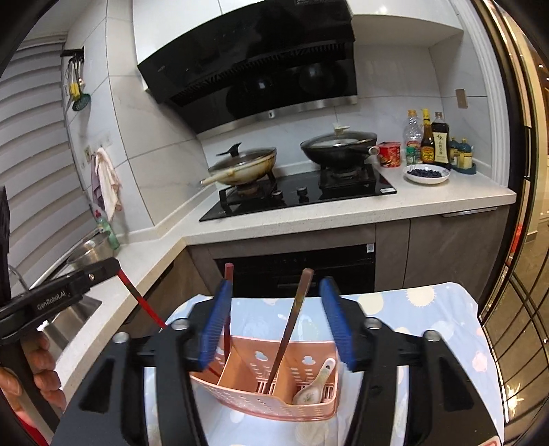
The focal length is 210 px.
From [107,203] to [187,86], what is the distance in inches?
23.75

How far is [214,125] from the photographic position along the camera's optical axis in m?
1.025

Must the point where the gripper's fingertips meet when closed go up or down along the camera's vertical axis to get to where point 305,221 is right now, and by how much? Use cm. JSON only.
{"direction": "up", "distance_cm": 6.2}

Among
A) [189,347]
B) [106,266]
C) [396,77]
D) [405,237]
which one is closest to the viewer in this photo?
[189,347]

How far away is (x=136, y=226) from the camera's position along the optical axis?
2.650 ft

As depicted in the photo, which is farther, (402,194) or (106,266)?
(402,194)

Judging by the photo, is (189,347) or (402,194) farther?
(402,194)

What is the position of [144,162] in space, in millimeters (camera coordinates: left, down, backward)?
(553, -286, -736)

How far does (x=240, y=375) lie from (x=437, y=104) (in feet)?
4.634

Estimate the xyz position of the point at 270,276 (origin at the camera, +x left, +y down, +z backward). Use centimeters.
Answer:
(2.0, 17.1, -78.7)

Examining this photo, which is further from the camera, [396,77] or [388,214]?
[396,77]

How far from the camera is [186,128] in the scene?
1.019 metres

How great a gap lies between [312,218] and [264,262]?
253mm

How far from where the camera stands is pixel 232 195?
37.95 inches

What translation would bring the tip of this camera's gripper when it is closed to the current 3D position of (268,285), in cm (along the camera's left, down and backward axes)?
(3.0, 18.1, -68.9)

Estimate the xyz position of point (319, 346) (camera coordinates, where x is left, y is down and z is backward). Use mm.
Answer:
(-44, 119, -192)

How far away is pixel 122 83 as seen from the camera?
0.553 m

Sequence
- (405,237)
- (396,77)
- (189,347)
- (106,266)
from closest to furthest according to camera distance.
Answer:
(189,347)
(106,266)
(405,237)
(396,77)

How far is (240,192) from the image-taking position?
94.6 centimetres

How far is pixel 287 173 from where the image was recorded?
1.136 metres

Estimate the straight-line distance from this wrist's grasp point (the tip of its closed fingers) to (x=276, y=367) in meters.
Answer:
0.134

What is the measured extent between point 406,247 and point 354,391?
0.534m

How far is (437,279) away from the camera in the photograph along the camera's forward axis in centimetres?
65.2

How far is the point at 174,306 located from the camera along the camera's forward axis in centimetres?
66.9

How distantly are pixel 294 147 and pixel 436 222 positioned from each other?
2.641 feet

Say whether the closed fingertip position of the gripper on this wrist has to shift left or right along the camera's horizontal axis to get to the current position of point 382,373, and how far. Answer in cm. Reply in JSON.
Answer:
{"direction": "right", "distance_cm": 3.2}

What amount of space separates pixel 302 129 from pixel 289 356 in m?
1.071
